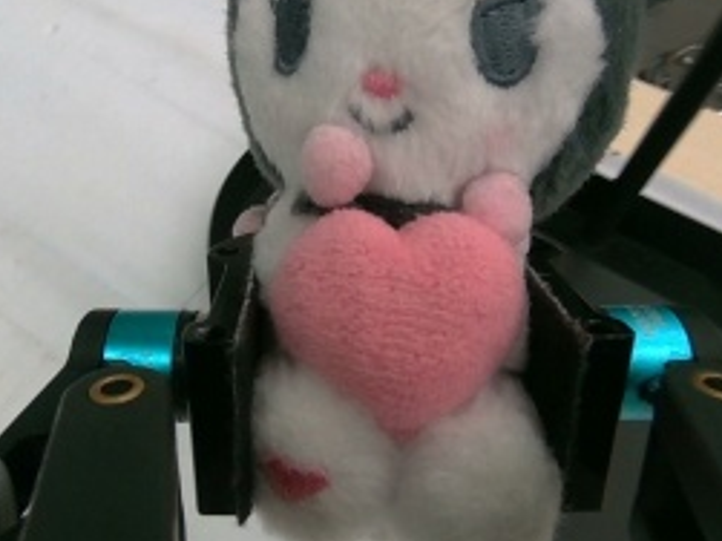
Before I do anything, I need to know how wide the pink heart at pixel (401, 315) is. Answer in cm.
2.9 centimeters.
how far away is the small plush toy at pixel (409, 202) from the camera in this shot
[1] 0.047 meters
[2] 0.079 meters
2
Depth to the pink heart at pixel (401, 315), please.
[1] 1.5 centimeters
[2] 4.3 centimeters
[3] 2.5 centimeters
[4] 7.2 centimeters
4
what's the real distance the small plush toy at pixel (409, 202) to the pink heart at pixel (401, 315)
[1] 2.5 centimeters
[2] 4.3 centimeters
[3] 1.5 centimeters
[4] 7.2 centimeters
3
